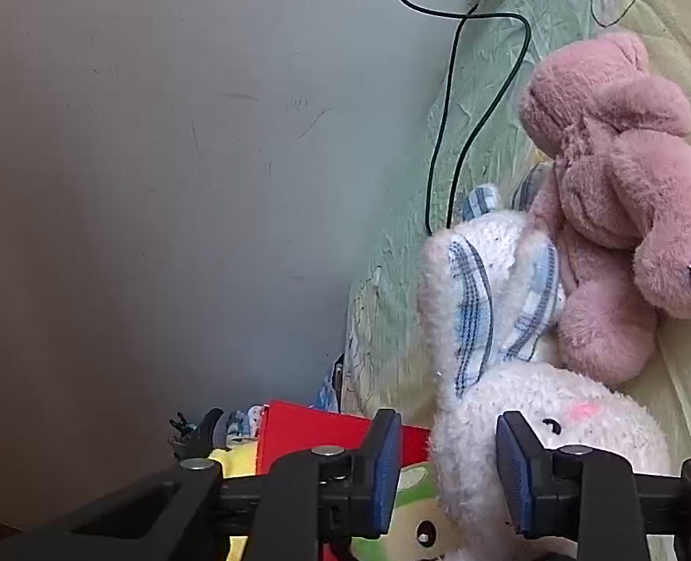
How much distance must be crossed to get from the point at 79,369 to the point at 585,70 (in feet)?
3.979

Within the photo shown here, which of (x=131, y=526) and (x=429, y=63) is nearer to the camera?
(x=131, y=526)

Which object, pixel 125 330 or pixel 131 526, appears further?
pixel 125 330

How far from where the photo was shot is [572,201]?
0.729 feet

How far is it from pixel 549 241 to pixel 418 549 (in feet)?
0.521

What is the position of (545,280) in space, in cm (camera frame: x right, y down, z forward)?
(8.1, 0.0, 23.5)

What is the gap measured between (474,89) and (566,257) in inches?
13.18

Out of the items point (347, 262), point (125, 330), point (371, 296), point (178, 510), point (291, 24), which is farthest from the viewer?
point (125, 330)

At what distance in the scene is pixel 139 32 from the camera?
0.624 meters

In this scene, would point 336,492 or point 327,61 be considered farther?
point 327,61

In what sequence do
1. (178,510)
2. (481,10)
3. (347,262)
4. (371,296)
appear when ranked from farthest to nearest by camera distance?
(347,262)
(371,296)
(481,10)
(178,510)

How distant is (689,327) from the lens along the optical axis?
0.634 ft

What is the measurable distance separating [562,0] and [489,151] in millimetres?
133

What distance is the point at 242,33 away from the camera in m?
0.623

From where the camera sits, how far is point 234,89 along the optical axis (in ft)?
2.232

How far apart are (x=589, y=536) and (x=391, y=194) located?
71.7 centimetres

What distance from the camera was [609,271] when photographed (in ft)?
0.709

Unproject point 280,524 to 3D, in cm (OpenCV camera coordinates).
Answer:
(-1.0, 3.2, 7.4)

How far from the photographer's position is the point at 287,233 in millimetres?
854

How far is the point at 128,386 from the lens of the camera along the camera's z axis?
4.008 ft

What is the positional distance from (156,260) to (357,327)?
35.4 centimetres

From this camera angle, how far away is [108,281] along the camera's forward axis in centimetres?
96.3

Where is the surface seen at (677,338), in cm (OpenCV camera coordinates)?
(12.3, 2.2, 19.8)
